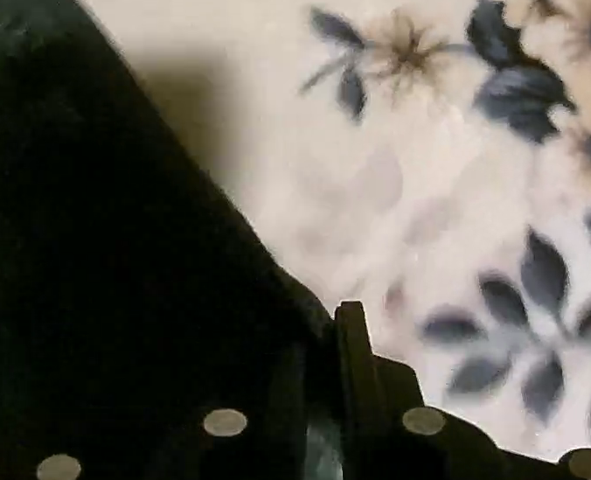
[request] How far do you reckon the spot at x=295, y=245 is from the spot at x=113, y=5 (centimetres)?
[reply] 12.9 centimeters.
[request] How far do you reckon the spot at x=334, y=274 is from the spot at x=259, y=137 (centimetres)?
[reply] 6.2 centimeters.
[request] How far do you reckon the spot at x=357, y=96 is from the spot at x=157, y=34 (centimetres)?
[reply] 8.7 centimeters.
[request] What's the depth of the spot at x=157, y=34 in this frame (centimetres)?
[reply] 20.6 centimeters.
